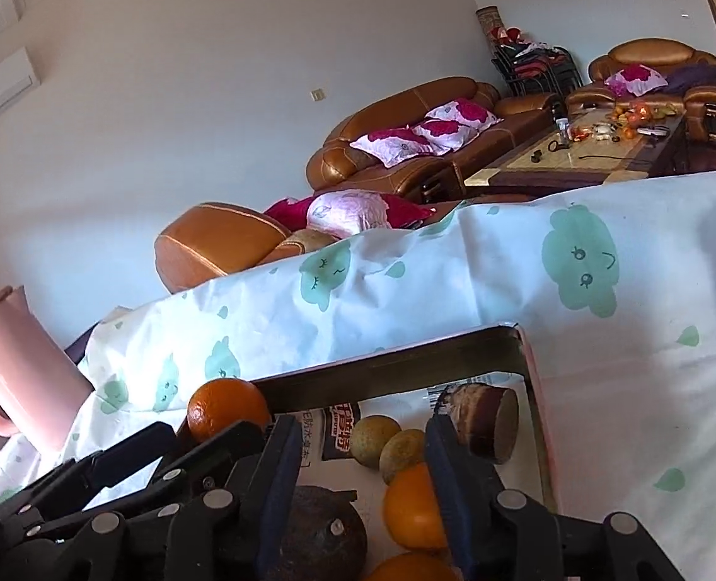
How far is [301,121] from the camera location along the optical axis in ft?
8.633

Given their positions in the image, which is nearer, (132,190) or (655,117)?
(655,117)

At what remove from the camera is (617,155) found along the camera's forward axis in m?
1.197

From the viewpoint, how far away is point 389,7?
9.417 ft

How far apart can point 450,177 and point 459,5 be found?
281.7 centimetres

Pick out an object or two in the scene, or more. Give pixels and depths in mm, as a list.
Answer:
- tray [389, 371]: 199 mm

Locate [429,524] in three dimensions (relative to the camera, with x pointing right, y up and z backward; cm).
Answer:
(2.4, -7.9, -11.2)

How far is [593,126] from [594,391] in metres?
1.942

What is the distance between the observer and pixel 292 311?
28.6 cm

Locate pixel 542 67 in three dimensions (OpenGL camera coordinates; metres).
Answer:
(1.744, 2.190, -2.959)

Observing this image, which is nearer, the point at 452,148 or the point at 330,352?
the point at 330,352

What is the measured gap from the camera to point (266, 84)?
2.435 m

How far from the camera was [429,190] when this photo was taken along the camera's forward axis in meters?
2.073

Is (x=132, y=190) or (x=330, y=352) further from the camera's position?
(x=132, y=190)

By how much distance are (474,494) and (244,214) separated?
136.2 centimetres

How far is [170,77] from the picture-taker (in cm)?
206.1

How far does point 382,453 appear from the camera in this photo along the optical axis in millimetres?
162

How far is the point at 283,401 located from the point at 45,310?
248.6cm
